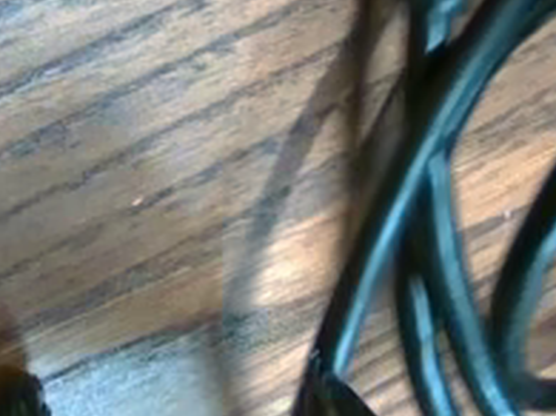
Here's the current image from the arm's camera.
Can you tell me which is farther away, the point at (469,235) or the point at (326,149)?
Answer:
the point at (469,235)
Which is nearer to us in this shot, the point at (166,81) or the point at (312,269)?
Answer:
the point at (166,81)
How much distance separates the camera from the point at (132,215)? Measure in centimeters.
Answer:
9.6 cm
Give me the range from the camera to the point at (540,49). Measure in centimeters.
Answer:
12.3 cm
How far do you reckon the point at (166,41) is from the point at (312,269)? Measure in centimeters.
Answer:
3.7 cm
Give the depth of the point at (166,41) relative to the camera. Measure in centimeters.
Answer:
9.0 cm
